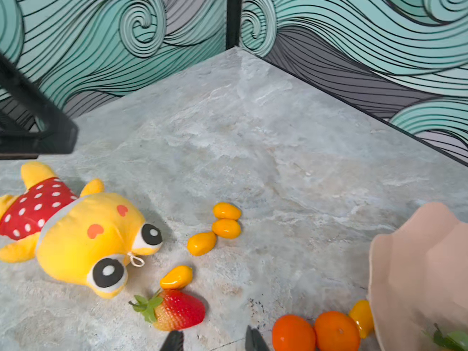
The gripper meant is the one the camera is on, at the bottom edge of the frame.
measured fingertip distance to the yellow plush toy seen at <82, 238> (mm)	199
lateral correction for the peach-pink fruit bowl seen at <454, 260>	right
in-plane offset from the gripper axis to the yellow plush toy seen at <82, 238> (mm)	left by 129 / down by 51
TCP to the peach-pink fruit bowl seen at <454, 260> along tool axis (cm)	16.1
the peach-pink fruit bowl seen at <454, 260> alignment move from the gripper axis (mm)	right by 288 / down by 96
